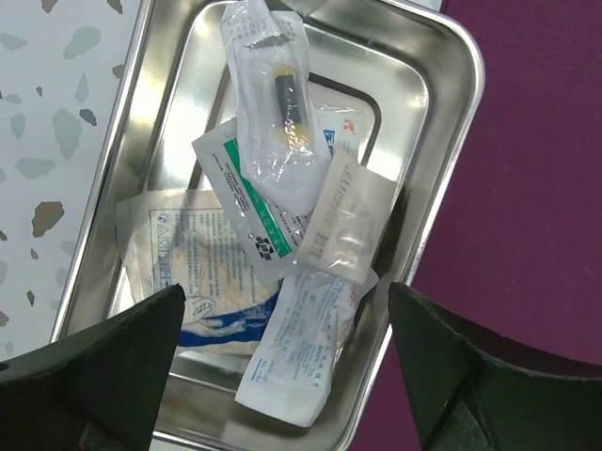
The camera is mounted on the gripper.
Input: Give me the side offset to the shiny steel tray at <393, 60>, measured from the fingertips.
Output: Right 5.9 cm
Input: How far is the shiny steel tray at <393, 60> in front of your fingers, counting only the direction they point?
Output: 13.1 cm
